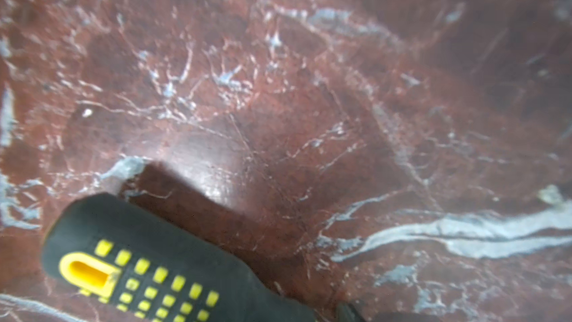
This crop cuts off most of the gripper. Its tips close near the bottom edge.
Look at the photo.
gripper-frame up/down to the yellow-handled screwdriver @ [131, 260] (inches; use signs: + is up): 1.6
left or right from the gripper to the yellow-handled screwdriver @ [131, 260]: left
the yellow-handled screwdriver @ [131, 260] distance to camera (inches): 2.6
